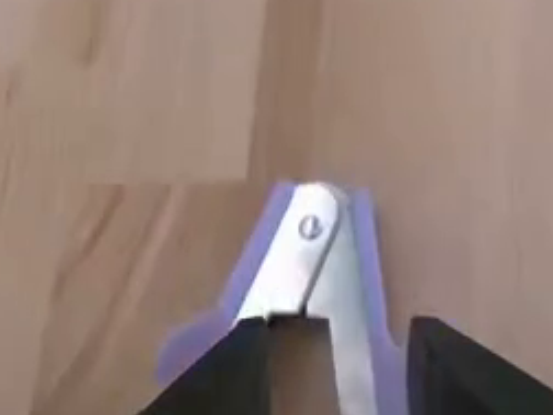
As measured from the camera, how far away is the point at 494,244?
13.6 centimetres

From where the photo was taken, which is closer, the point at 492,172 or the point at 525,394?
the point at 525,394

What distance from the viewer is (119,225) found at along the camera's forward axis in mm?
167

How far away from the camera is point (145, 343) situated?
6.08 inches

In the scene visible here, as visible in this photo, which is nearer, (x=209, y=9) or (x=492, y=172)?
(x=492, y=172)

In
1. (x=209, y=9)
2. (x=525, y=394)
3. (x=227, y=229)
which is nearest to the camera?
(x=525, y=394)

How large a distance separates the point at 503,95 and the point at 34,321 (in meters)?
0.116

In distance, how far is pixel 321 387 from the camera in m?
0.137

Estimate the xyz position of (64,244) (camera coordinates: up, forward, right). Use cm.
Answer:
(-0.9, 17.0, -5.1)

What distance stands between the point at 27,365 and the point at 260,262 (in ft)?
0.216

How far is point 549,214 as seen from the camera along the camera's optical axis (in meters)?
0.134

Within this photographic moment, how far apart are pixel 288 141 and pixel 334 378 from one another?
53 millimetres

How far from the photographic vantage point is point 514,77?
0.475 ft

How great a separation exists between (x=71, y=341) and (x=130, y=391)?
2.0cm

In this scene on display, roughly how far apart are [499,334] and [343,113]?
57mm

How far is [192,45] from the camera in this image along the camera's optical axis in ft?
0.578

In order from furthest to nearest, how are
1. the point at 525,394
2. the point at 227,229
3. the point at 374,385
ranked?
the point at 227,229, the point at 374,385, the point at 525,394

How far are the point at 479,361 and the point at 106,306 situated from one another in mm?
97

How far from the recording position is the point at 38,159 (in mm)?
182

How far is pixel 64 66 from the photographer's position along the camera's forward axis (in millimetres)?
189

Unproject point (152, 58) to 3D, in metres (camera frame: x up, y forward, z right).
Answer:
(0.037, 0.179, -0.031)

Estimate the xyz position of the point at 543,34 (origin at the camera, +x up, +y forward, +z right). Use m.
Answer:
(0.035, 0.146, 0.054)
